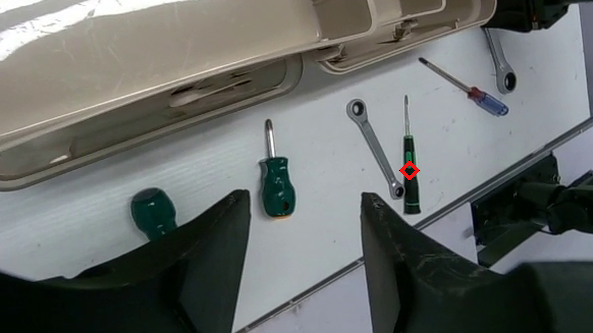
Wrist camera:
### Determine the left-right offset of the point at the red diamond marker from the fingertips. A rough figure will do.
12 centimeters to the right.

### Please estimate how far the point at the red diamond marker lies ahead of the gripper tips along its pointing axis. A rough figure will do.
Approx. 22 centimeters.

